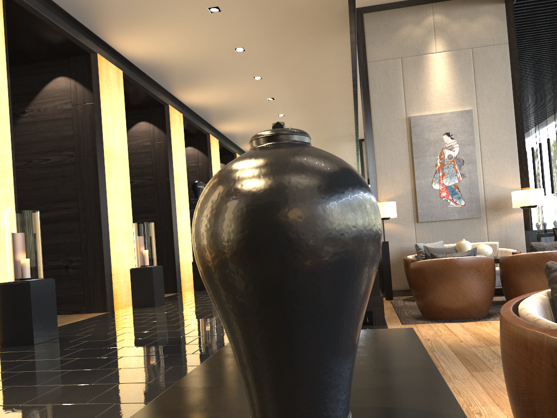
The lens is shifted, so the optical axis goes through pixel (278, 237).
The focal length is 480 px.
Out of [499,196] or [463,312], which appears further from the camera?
[499,196]

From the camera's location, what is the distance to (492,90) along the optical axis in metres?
6.65

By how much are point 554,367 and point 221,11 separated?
7207mm

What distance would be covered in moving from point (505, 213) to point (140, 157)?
7.53 metres

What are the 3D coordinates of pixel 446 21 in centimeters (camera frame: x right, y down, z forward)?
(236, -303, 676)

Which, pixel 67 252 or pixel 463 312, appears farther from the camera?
pixel 67 252

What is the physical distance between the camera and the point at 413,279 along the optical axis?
4.74 m

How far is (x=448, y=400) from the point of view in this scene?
83 centimetres

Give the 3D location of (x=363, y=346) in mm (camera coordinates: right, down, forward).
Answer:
(231, 297, 1306)

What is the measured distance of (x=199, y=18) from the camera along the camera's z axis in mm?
7352

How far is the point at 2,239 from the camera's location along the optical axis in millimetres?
5415

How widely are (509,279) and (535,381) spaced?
368 cm

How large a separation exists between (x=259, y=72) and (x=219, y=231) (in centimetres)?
966

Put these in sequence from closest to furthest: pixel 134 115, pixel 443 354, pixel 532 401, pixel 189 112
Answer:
pixel 532 401
pixel 443 354
pixel 134 115
pixel 189 112

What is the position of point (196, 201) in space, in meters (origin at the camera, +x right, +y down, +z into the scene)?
(-2.10, -0.92, 12.29)

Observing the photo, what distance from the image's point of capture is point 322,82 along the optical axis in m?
10.6

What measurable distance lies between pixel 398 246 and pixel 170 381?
4.53 metres

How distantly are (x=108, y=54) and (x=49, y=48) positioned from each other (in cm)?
102

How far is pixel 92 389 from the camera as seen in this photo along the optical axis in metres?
3.04

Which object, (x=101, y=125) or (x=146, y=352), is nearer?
(x=146, y=352)

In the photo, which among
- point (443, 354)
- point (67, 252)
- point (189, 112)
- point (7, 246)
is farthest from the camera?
point (189, 112)

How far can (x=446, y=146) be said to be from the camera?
264 inches

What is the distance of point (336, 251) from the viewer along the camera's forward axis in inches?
26.1
